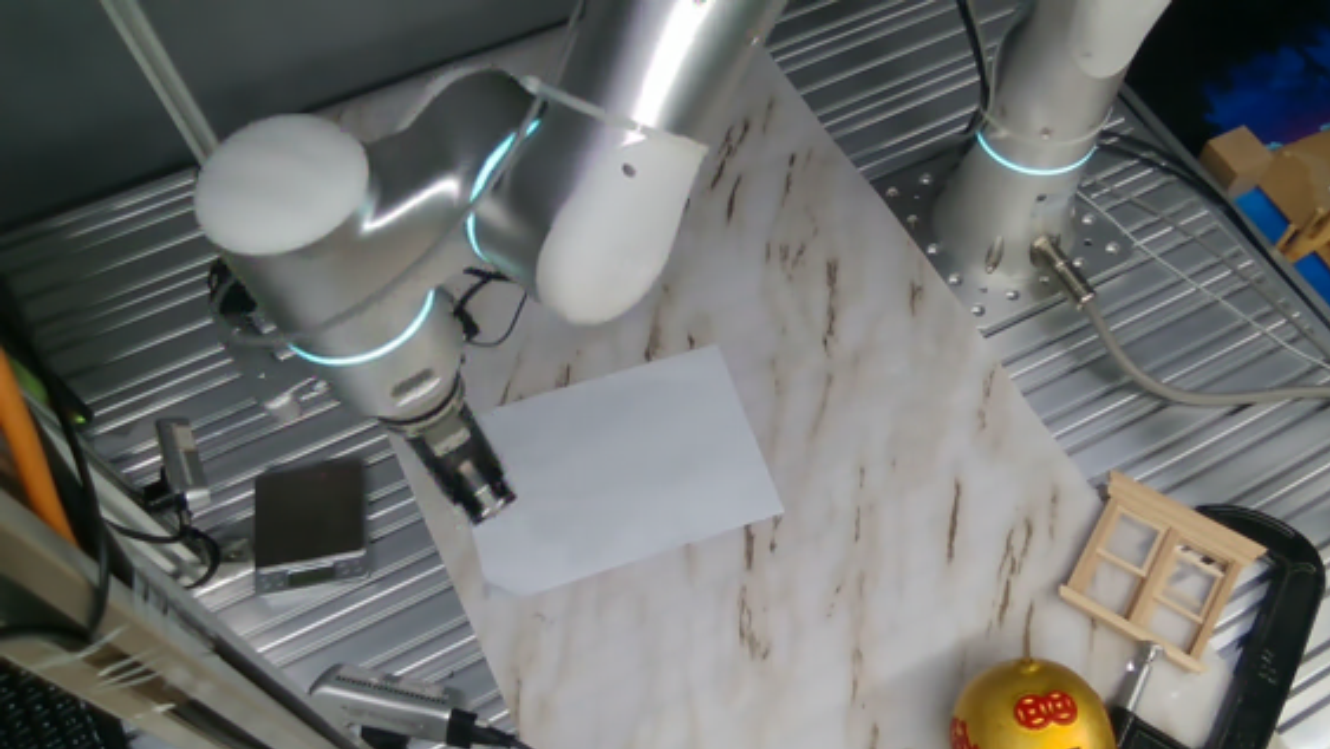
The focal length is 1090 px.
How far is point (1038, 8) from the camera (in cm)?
93.9
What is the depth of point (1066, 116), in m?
1.007
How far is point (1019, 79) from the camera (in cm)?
99.8
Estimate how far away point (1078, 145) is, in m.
1.048
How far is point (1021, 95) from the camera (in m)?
1.007
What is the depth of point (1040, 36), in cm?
95.4
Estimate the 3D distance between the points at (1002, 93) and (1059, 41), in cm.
9.3
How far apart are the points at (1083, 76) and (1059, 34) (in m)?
0.049
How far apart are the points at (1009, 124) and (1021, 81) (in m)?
0.051
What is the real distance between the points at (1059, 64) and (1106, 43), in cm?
4.8
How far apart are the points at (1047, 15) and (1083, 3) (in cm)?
5.0
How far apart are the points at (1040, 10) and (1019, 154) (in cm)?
15.6
